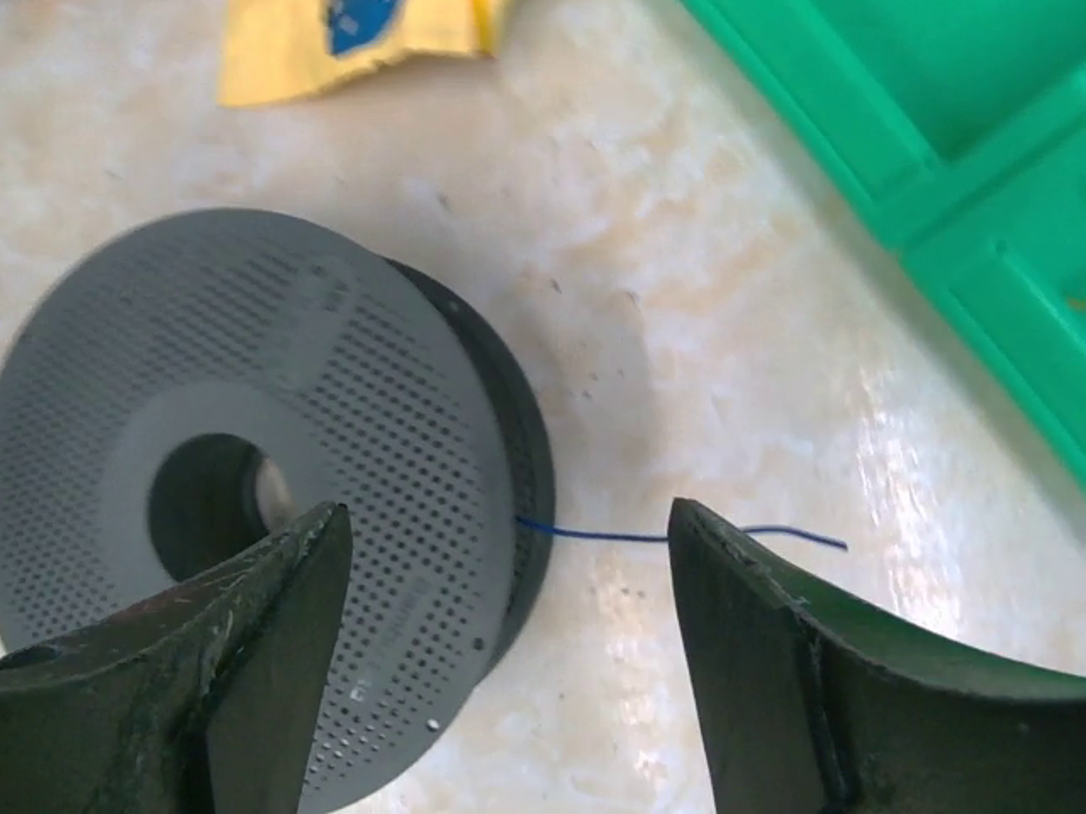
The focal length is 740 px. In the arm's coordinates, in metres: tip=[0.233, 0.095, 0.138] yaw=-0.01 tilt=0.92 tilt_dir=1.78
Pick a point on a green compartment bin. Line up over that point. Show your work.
Green compartment bin: at (964, 105)
Spot straight below the gripper: (609, 475)
Gap right in the picture ~ 0.119 m
Gap up in the picture ~ 0.125 m
Picture right, in the arm's axes = (cos(yaw), sin(yaw)) = (cos(-0.01), sin(-0.01)) = (1.000, -0.010)
Picture up, in the arm's axes = (-sin(yaw), cos(yaw)) = (0.010, 1.000)
Move = gap right * picture right + gap up * picture up = 0.119 * (1.000, -0.010) + 0.125 * (0.010, 1.000) = (0.120, 0.124) m
Goal = tip + move = (0.233, 0.095) + (0.120, 0.124) = (0.353, 0.219) m
Distance to move = sqrt(0.120**2 + 0.124**2) = 0.173 m
Lined up before moving (within 0.02 m)? 0.173 >= 0.02, so no
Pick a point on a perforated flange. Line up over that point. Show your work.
Perforated flange: at (235, 346)
Spot straight below the gripper: (609, 475)
Gap right in the picture ~ -0.109 m
Gap up in the picture ~ 0.043 m
Picture right, in the arm's axes = (cos(yaw), sin(yaw)) = (cos(-0.01), sin(-0.01)) = (1.000, -0.010)
Picture up, in the arm's axes = (-sin(yaw), cos(yaw)) = (0.010, 1.000)
Move = gap right * picture right + gap up * picture up = -0.109 * (1.000, -0.010) + 0.043 * (0.010, 1.000) = (-0.109, 0.044) m
Goal = tip + move = (0.233, 0.095) + (-0.109, 0.044) = (0.124, 0.139) m
Distance to move = sqrt((-0.109)**2 + 0.044**2) = 0.118 m
Lined up before moving (within 0.02 m)? 0.118 >= 0.02, so no
